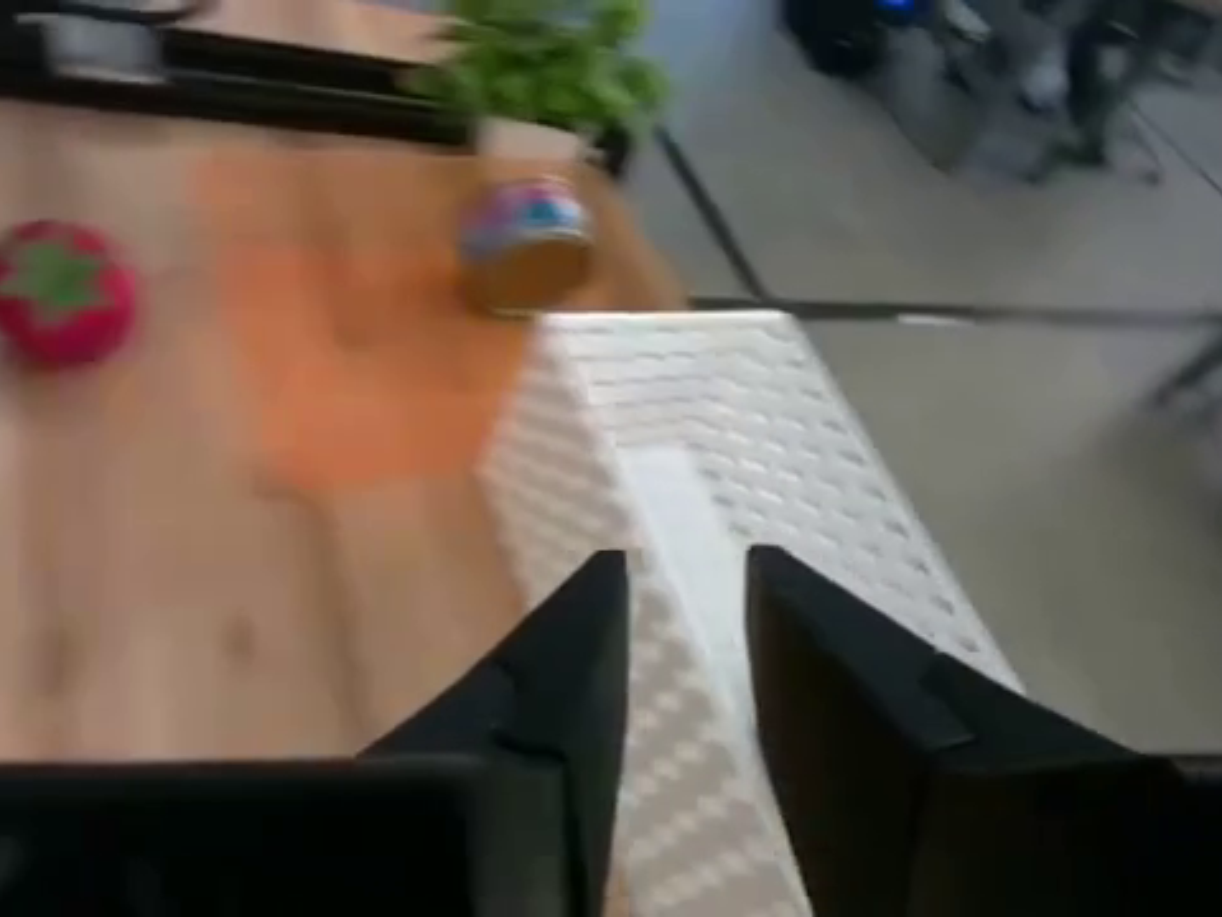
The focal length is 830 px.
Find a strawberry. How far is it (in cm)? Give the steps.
Location: (54, 276)
Opposite edges: (2, 334), (112, 251)
Apparent span = sqrt((112 - 2)^2 + (334 - 251)^2) = 138 px
Real span ≈ 5.8 cm
Distance = focal length * real span / apparent span = 830 * 5.8 / 138 = 34.9 cm
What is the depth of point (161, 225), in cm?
47.5
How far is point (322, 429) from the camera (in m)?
0.434
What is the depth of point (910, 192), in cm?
294.9
